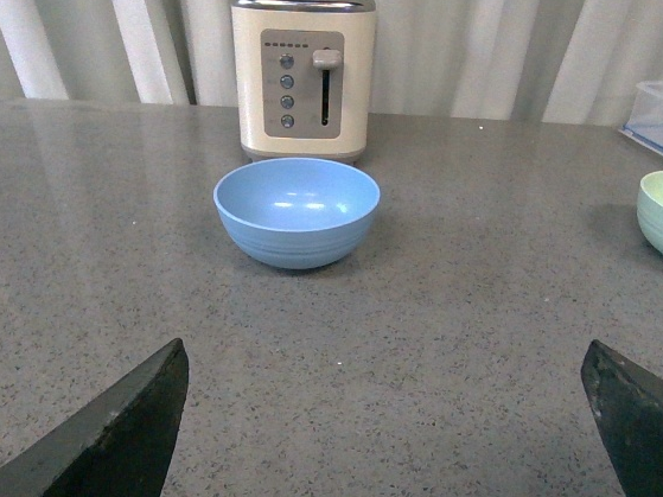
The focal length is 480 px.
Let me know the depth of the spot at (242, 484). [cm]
Roughly 22.5 centimeters.

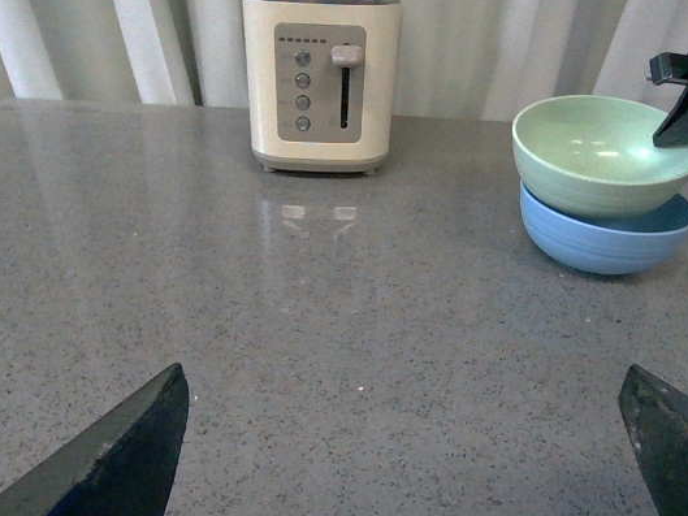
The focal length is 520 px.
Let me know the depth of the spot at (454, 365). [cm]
Roughly 32.1 centimeters.

